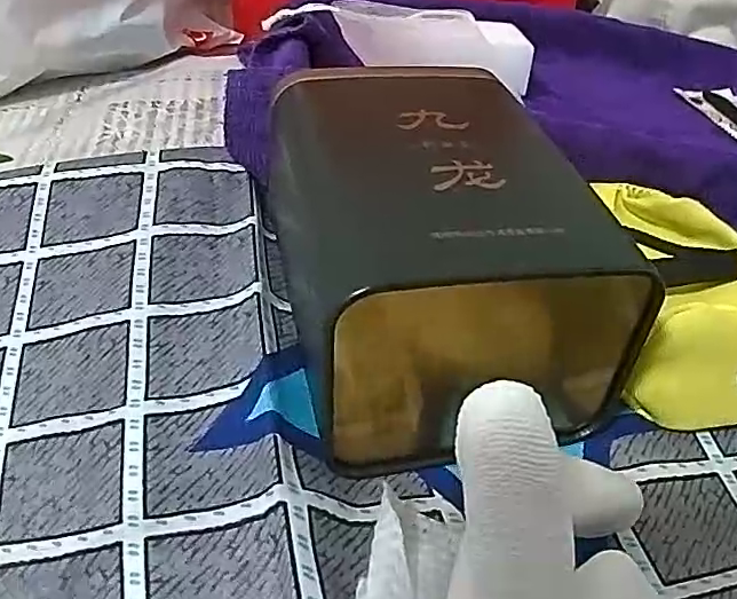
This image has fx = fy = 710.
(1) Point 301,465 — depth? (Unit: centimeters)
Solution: ~16.9 cm
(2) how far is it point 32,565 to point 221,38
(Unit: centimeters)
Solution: ~36.8 cm
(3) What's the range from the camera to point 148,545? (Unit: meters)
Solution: ~0.153 m
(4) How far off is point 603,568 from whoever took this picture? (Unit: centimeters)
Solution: ~12.0 cm
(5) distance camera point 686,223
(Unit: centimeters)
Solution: ~24.4 cm
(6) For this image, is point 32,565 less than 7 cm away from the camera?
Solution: nope
